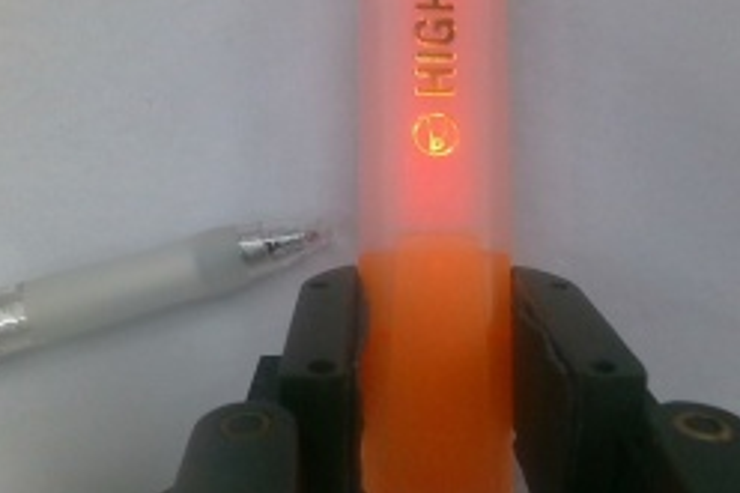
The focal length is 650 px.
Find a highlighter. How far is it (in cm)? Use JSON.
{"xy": [434, 369], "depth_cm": 8.3}
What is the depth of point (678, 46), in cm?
12.6
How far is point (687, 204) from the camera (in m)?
0.12
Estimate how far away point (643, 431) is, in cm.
6.9
